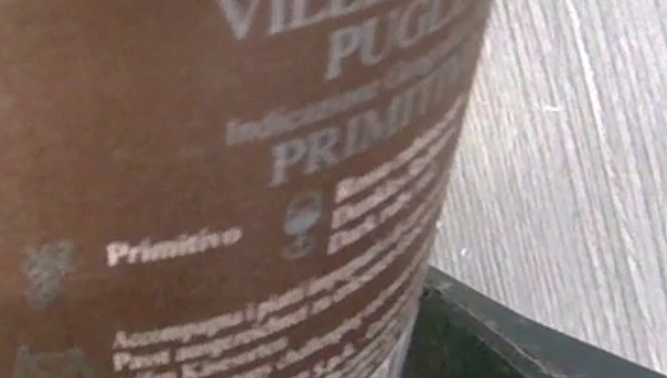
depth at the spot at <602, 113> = 280 millimetres
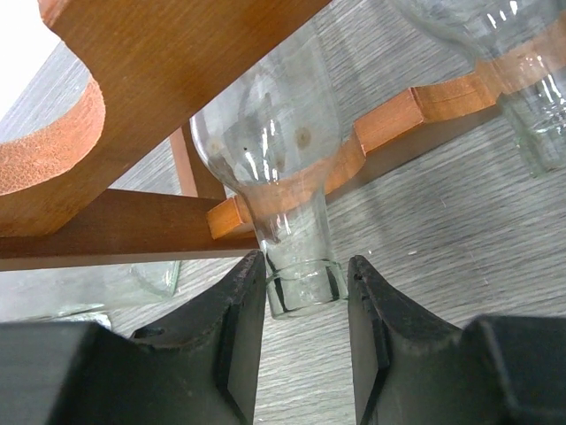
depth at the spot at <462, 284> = 159 millimetres
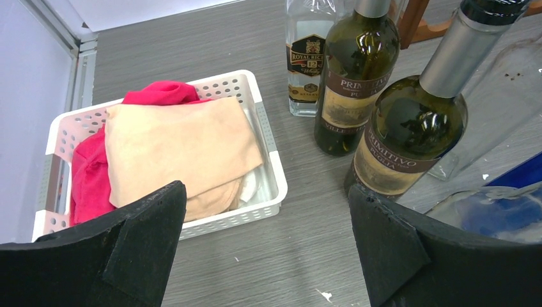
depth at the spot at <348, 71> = 264 millimetres
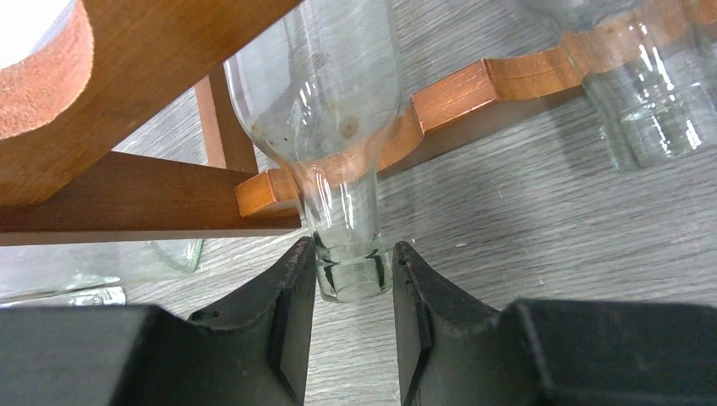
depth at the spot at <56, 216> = 106 millimetres
